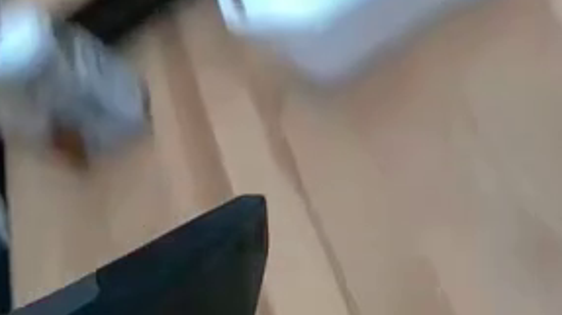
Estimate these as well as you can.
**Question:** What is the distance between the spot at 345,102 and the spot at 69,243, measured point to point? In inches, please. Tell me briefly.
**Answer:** Straight-line distance, the spot at 345,102 to the spot at 69,243: 9.0 inches.

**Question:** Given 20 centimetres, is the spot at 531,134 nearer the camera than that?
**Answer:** no

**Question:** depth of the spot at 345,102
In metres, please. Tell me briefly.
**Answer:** Looking through the camera, the spot at 345,102 is about 0.414 metres away.

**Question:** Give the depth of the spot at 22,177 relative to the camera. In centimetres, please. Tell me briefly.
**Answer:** Seen from the camera, the spot at 22,177 lies at a depth of 56.1 centimetres.

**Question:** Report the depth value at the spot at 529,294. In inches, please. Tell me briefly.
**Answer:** Looking through the camera, the spot at 529,294 is about 11.8 inches away.

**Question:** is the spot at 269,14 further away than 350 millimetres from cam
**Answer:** yes

